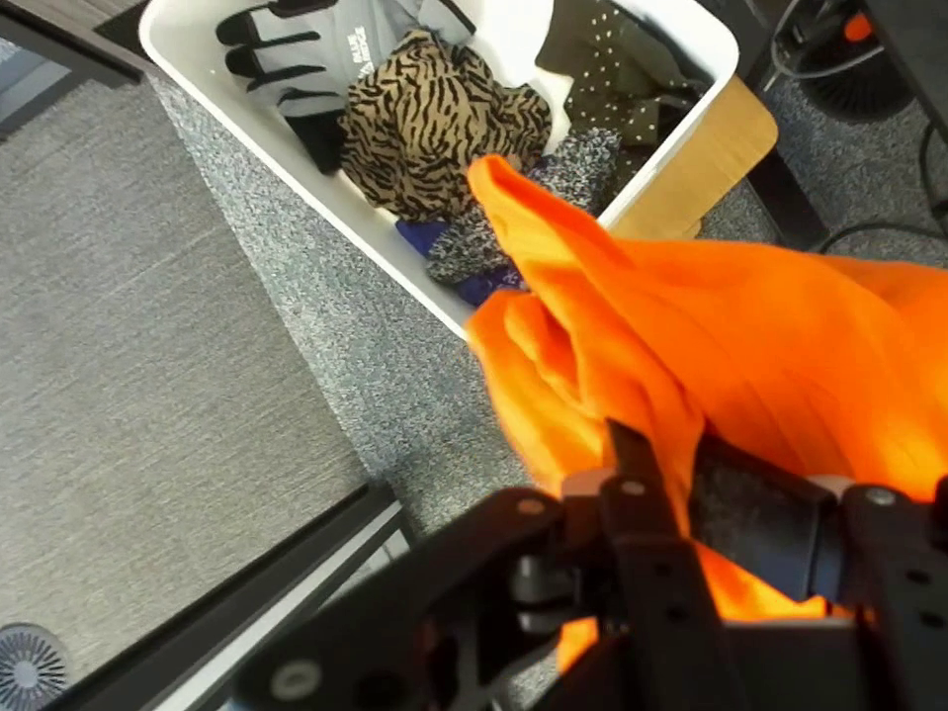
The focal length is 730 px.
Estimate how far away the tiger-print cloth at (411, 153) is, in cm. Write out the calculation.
True size ≈ 16.4 cm
Endpoints: (366, 196), (492, 78)
Size in pixels = sqrt((492 - 366)^2 + (196 - 78)^2) = 173 px
Depth = focal length * true size / size in pixels = 730 * 16.4 / 173 = 69.2 cm
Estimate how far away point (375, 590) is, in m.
0.099
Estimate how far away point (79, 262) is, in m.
1.498
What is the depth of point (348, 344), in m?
1.434
